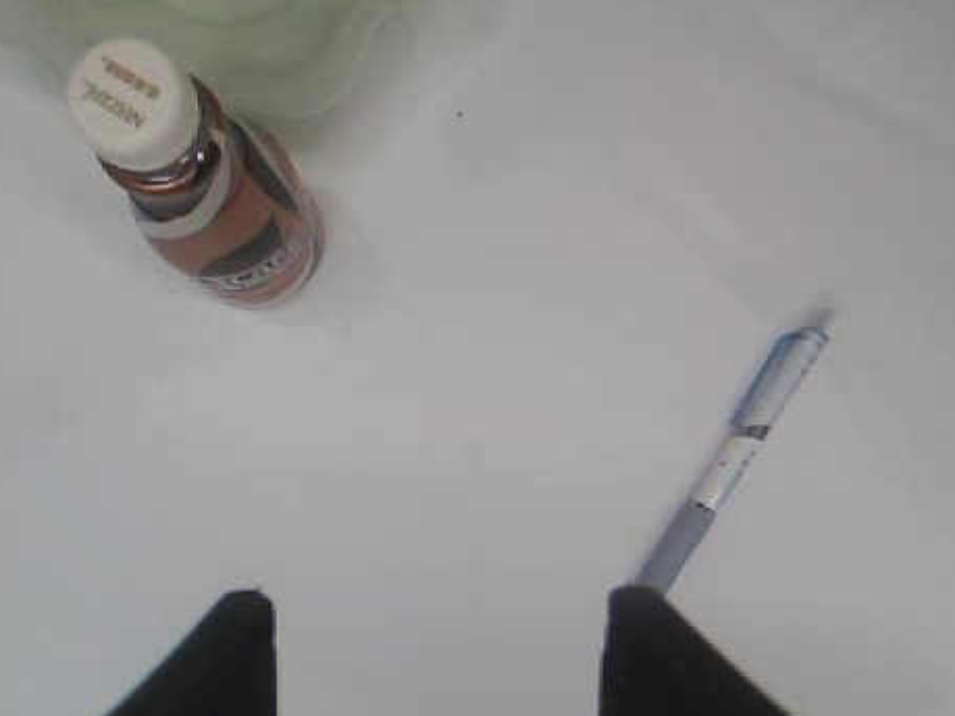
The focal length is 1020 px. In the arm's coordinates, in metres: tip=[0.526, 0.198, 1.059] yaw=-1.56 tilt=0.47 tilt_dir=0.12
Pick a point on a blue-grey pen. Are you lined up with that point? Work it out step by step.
Blue-grey pen: at (799, 348)
Spot straight below the gripper: (470, 544)
Error right in the picture ≈ 0.130 m
Error up in the picture ≈ 0.079 m
Picture right, in the arm's axes = (cos(yaw), sin(yaw)) = (cos(-1.56), sin(-1.56)) = (0.011, -1.000)
Picture up, in the arm's axes = (-sin(yaw), cos(yaw)) = (1.000, 0.011)
Move = error right × picture right + error up × picture up = 0.130 × (0.011, -1.000) + 0.079 × (1.000, 0.011) = (0.080, -0.129) m
New position = tip + move = (0.526, 0.198) + (0.080, -0.129) = (0.606, 0.069) m
Length of the move = √(0.080² + (-0.129)²) = 0.152 m
Lined up (within 0.02 m)? 0.152 ≥ 0.02, so no
